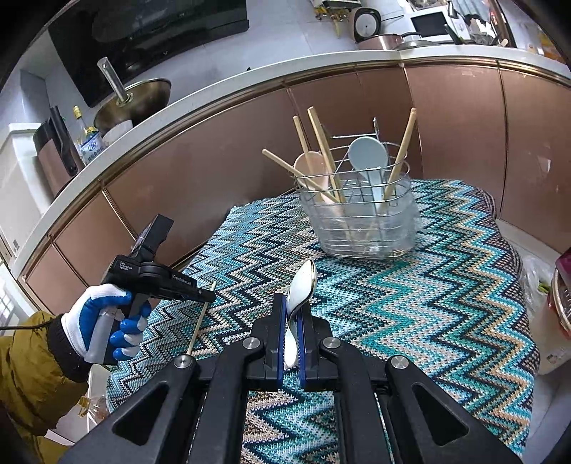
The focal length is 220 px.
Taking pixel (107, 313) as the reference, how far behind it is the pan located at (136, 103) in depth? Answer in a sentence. Relative to the camera, the pan located at (136, 103) is deeper than pixel (107, 313) by 28.2 centimeters.
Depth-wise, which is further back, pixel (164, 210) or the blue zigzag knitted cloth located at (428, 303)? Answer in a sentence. Of the pair pixel (164, 210) and the blue zigzag knitted cloth located at (428, 303), the one farther out is pixel (164, 210).
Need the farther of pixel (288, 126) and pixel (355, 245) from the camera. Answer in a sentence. Of pixel (288, 126) and pixel (355, 245), the more remote from the camera is pixel (288, 126).
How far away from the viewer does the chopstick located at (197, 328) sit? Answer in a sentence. From the viewpoint of this photo, the chopstick located at (197, 328) is 29.8 centimeters away.
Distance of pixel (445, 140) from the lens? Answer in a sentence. Pixel (445, 140) appears at a camera distance of 70.1 centimeters.
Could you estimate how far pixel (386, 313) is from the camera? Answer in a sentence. Along the camera's viewing axis, pixel (386, 313) is 21.5 centimeters out.
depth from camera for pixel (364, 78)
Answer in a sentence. As far as I can tell, pixel (364, 78) is 59.0 centimeters from the camera.
